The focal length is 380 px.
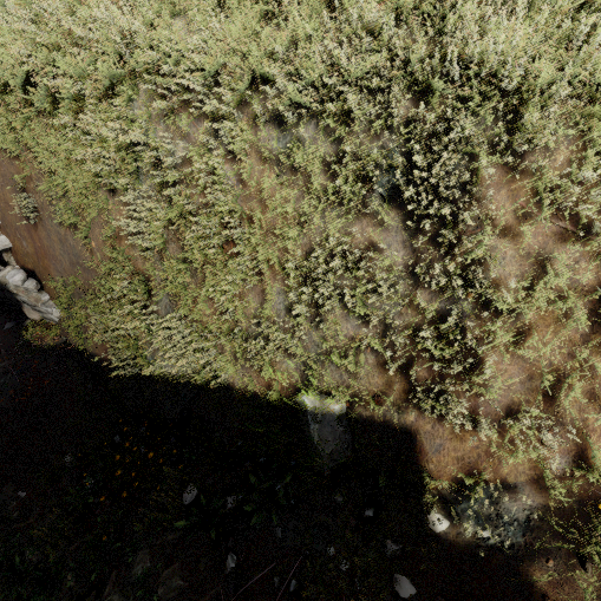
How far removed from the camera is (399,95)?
2.20m

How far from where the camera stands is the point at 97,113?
117 inches

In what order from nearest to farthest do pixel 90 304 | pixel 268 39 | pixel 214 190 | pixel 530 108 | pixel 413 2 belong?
pixel 530 108, pixel 413 2, pixel 268 39, pixel 214 190, pixel 90 304

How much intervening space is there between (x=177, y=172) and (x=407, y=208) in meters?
1.75

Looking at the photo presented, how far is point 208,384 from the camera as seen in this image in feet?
9.97

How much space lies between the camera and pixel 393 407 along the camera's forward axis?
2513mm

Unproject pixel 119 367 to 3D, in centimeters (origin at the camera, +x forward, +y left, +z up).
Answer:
(368, 176, -66)

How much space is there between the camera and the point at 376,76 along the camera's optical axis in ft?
7.58

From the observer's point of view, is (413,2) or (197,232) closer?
(413,2)

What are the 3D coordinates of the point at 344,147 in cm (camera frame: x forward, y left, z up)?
(228, -26, 92)

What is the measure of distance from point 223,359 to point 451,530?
1886mm

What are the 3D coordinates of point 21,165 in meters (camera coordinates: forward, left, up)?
(3.68, 2.67, 1.28)

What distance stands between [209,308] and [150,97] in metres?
1.63

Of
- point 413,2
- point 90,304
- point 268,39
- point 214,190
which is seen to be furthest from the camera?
point 90,304

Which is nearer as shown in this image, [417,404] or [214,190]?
[417,404]

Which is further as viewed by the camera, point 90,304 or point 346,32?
point 90,304

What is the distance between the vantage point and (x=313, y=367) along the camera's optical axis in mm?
2641

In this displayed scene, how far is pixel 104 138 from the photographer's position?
2957mm

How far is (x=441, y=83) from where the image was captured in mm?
2048

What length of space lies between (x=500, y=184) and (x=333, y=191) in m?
0.99

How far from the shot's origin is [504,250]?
2.25m

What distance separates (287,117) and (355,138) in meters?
0.51

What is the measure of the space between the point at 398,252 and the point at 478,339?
2.42 feet
